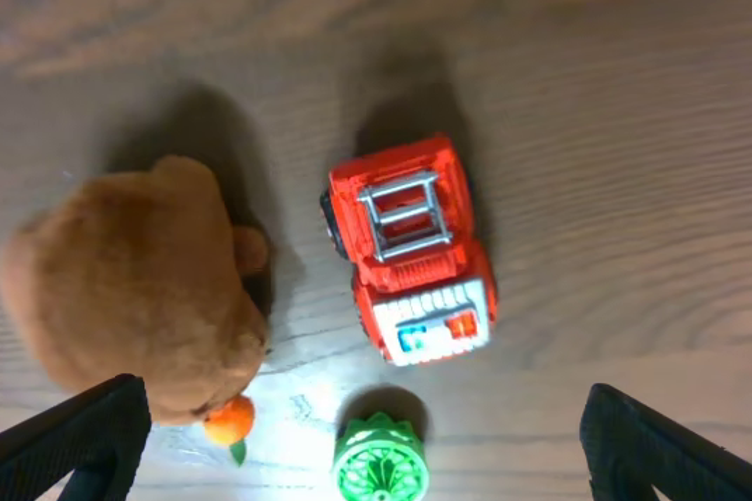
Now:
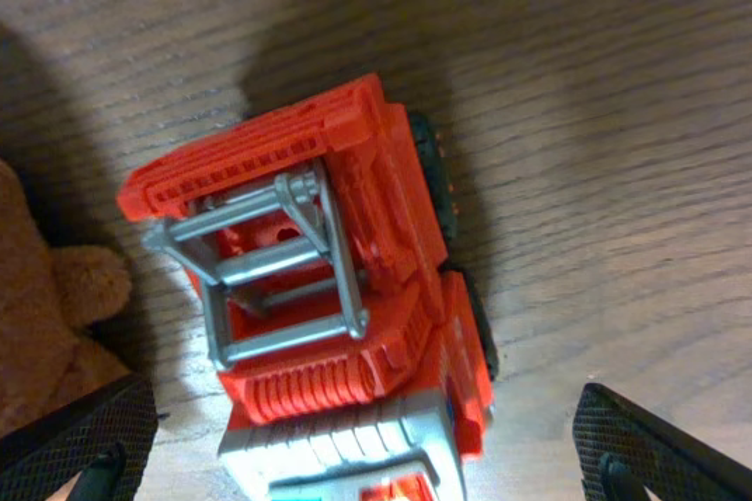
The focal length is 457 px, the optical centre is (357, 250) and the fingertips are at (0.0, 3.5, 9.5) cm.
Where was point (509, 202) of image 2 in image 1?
[500, 209]
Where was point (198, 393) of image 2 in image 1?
[295, 334]
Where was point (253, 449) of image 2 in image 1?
[390, 304]
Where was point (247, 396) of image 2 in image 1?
[390, 275]
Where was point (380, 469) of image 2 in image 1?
[453, 310]
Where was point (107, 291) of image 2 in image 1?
[258, 255]
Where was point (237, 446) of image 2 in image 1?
[381, 303]
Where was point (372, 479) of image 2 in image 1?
[449, 315]
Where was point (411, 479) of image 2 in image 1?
[468, 314]
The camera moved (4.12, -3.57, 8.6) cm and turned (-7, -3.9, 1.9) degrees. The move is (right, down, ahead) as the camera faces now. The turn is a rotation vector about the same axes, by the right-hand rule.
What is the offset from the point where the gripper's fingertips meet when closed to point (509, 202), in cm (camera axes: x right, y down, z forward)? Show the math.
In image 1: (500, 209)
Lens distortion: small
Corrected for the turn = (500, 209) rotated by (7, 3.9, -1.9) degrees = (536, 145)
Shift in y = 145 − 202 = -57 px
Pixels from centre = 145 − 250 = -105 px
Depth = (focal length × move down − pixels from centre × move ahead) ÷ shift = (457 × (-3.57) − (-105) × 8.6) ÷ (-57) = (-1631.49 − (-903)) ÷ (-57) = -728.49 ÷ (-57) = 12.8 cm
Right of the camera = (x − centre x) × depth ÷ focal length = (509 − 357) × 12.8 ÷ 457 = 4.3 cm
Down from the camera = (y − centre y) × depth ÷ focal length = (202 − 250) × 12.8 ÷ 457 = -1.3 cm
From the fingertips = (right, down, depth) − fingertips = (4.3, -1.3, 12.8) − (0.0, 3.5, 9.5) = (4.3, -4.8, 3.3) cm
If I closed now, would that point be between the fingertips? no
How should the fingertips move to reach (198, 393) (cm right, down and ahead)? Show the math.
In image 1: (295, 334)
Lens distortion: small
Corrected for the turn = (295, 334) rotated by (7, 3.9, -1.9) degrees = (329, 278)
Shift in x = 329 − 198 = 131 px
Pixels from centre = 329 − 357 = -28 px
Depth = (focal length × move right − pixels from centre × move ahead) ÷ shift = (457 × 4.12 − (-28) × 8.6) ÷ 131 = (1882.84 − (-240.8)) ÷ 131 = 2123.64 ÷ 131 = 16.2 cm
Right of the camera = (x − centre x) × depth ÷ focal length = (198 − 357) × 16.2 ÷ 457 = -5.6 cm
Down from the camera = (y − centre y) × depth ÷ focal length = (393 − 250) × 16.2 ÷ 457 = 5.1 cm
From the fingertips = (right, down, depth) − fingertips = (-5.6, 5.1, 16.2) − (0.0, 3.5, 9.5) = (-5.6, 1.6, 6.7) cm
If I closed now, would that point be between the fingertips? no
